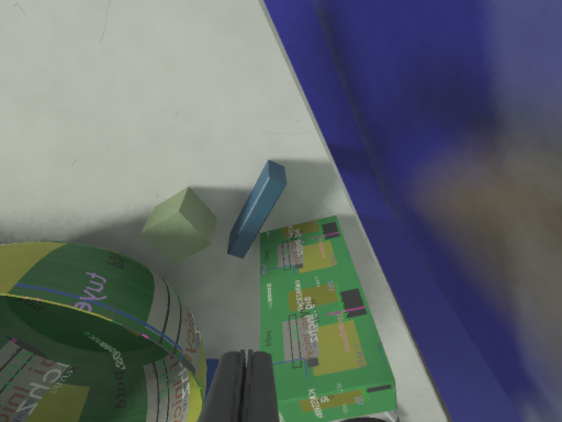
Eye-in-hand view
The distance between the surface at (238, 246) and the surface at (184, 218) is 3.5 cm.
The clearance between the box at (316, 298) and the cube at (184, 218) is 2.9 cm.
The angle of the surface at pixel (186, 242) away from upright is 90 degrees.
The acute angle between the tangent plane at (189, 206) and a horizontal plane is 90 degrees.
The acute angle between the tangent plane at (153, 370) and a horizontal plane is 51 degrees.
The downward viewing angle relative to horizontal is 56 degrees.
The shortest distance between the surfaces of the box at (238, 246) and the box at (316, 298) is 0.7 cm.
